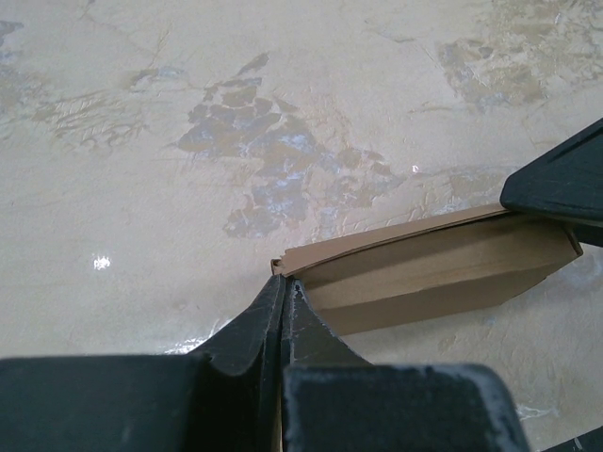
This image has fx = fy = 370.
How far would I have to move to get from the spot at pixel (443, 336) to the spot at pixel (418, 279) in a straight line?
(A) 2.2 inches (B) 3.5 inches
(B)
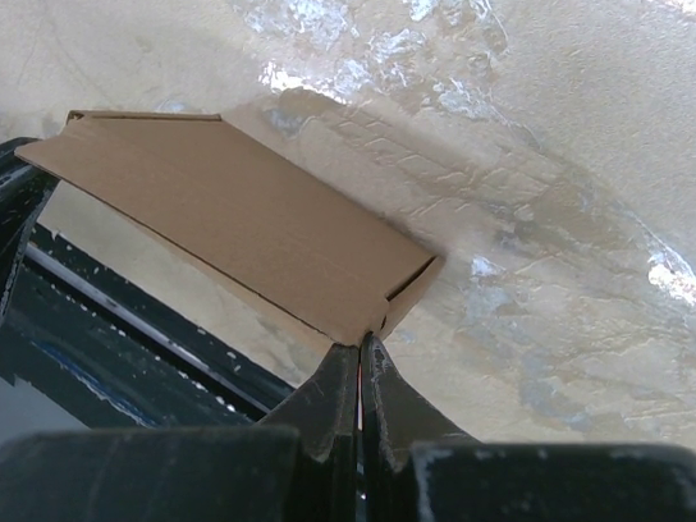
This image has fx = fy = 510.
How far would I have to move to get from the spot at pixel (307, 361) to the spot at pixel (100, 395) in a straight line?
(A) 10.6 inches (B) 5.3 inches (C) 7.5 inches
(C)
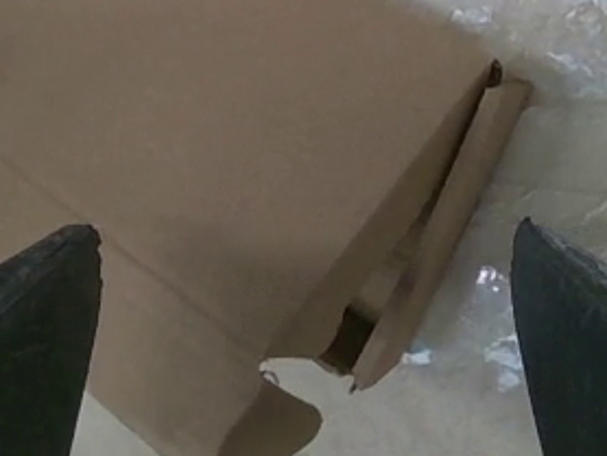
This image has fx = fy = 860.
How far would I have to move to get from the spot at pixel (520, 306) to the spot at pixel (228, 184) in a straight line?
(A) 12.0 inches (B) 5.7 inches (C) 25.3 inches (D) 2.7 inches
(D)
